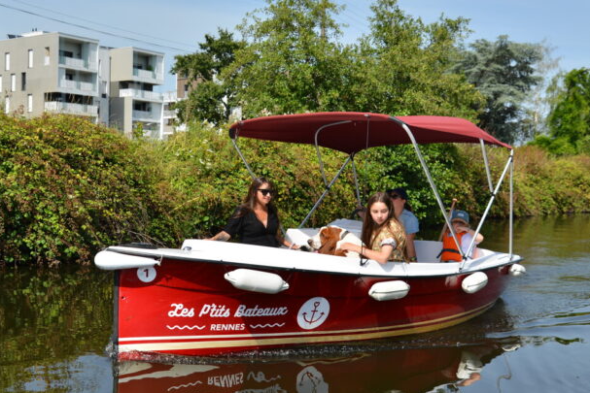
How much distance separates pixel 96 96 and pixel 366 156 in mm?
45802

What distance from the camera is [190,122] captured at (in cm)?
1479

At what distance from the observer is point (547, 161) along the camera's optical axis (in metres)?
33.5

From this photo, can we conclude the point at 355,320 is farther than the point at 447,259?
No

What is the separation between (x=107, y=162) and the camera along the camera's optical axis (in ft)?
39.3

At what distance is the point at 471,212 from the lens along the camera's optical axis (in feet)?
80.3

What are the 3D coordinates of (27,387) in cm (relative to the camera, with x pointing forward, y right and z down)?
(533, -211, 152)

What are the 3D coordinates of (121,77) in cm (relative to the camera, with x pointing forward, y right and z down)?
(6514, -1643, -1137)

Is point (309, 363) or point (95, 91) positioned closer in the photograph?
point (309, 363)

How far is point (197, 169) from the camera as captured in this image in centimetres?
1287

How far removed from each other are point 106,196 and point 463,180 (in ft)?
49.0

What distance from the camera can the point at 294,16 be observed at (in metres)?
20.8

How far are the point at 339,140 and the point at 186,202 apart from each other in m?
4.33

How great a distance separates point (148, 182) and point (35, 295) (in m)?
3.92

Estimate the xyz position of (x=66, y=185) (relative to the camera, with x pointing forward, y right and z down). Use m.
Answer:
(10.81, -3.63, -0.17)

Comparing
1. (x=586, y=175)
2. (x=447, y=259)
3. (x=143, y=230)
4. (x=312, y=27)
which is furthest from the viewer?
(x=586, y=175)

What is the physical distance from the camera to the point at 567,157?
1464 inches

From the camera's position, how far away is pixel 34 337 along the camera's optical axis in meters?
6.87

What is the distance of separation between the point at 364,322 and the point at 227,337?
1.50 meters

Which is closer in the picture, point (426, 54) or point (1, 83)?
point (426, 54)

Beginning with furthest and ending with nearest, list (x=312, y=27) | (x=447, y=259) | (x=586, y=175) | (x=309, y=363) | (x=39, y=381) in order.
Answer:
(x=586, y=175) > (x=312, y=27) > (x=447, y=259) > (x=309, y=363) > (x=39, y=381)

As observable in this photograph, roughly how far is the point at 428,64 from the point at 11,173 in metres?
17.3

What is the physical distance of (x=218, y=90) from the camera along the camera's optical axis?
37.2m
